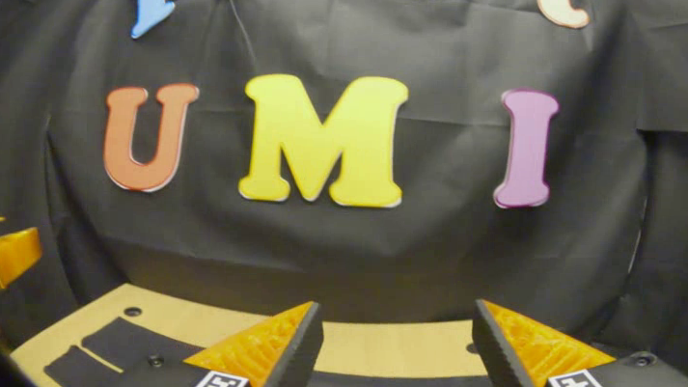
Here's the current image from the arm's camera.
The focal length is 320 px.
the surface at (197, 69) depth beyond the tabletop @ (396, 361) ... 3.8 in
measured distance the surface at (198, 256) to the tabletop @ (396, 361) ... 20.7 in
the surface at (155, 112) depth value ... 26.2 in
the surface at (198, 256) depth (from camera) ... 27.2 in
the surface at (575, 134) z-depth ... 25.0 in
